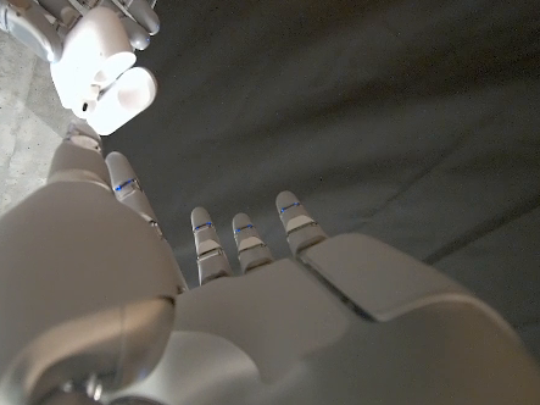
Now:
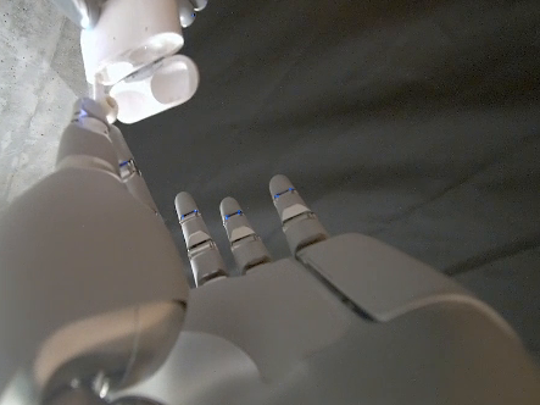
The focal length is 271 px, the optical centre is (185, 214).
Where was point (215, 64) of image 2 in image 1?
[186, 86]
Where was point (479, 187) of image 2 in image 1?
[447, 171]
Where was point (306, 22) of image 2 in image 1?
[266, 37]
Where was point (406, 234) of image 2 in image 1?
[388, 226]
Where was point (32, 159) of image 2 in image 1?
[14, 198]
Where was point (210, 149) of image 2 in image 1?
[190, 167]
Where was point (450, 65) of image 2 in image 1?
[402, 62]
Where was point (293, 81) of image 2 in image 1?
[261, 93]
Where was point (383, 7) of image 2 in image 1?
[334, 17]
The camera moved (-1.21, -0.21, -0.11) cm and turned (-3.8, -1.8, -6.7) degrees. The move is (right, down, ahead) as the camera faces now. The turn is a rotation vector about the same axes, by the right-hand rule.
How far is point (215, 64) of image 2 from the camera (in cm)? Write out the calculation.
In image 1: (186, 86)
Lens distortion: small, but non-square pixels can throw off triangulation
Estimated depth ≈ 60.2 cm
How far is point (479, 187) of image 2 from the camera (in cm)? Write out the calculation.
In image 1: (447, 171)
Lens distortion: small
Without the rotation = (447, 171) rotated by (3.8, 1.8, 6.7) degrees = (471, 184)
Parallax in x = 471 − 479 = -8 px, too small to triangulate
Estimated depth ≈ 34.1 cm
